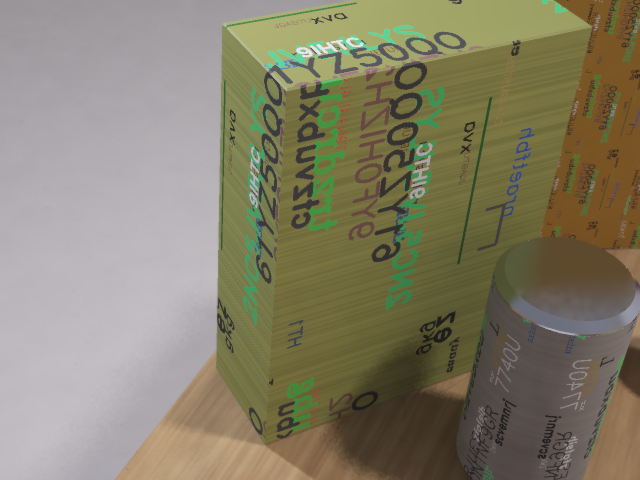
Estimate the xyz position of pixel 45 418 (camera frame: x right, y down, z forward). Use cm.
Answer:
(-38.3, 24.9, 150.4)

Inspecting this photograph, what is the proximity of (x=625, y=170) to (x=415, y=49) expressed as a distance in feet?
0.84

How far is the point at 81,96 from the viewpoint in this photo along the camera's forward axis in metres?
2.18

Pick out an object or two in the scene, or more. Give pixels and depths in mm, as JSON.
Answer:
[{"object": "box", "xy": [378, 191], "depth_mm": 479}]

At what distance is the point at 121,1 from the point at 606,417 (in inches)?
84.51

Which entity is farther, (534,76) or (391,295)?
(391,295)

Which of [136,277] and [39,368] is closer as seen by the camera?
[39,368]

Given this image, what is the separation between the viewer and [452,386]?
1.937ft

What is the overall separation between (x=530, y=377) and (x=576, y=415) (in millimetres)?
32

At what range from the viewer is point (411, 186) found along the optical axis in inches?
19.18

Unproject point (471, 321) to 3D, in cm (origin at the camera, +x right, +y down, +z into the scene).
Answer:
(8.0, 4.3, 57.2)

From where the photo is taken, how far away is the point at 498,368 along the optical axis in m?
0.49

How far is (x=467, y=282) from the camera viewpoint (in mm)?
550

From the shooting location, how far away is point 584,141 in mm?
643

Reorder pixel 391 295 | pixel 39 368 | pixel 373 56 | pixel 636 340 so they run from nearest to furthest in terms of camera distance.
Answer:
1. pixel 373 56
2. pixel 391 295
3. pixel 636 340
4. pixel 39 368

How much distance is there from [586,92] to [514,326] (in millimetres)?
208

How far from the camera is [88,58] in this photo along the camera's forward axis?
7.564ft

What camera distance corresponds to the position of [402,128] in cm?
46.3
